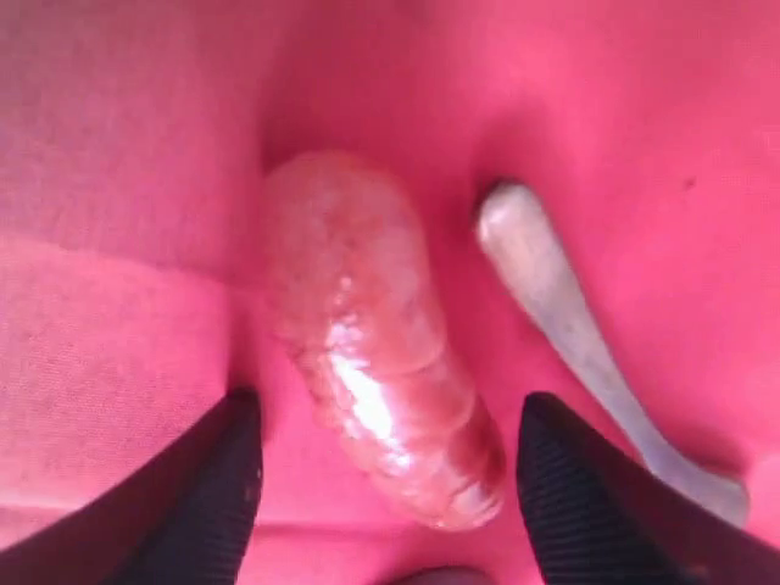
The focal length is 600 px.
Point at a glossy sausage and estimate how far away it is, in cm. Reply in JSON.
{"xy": [358, 319], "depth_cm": 9.2}
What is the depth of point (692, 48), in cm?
11.0
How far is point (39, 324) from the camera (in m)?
0.10
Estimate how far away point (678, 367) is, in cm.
15.8
